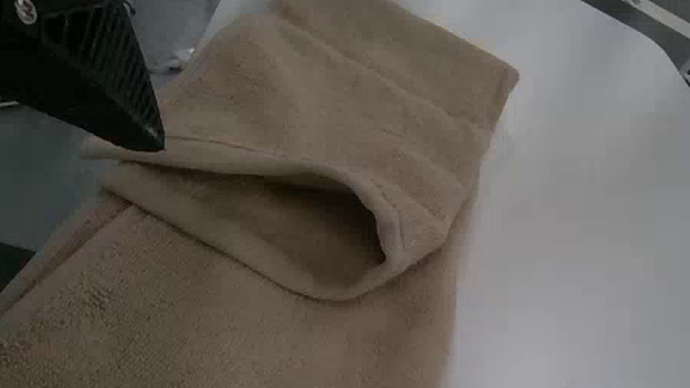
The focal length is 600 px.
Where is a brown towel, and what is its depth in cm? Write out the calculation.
Pixel: (255, 286)
Endpoints: (31, 263), (439, 375)
Span in the image = √((439 - 31)² + (375 - 263)²) = 423 px
Real span ≈ 17.1 cm
Distance from the camera = focal length × real span / span in the image = 600 × 17.1 / 423 = 24.3 cm
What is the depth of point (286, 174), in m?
0.291
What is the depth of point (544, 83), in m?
0.602
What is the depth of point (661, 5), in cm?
552.7
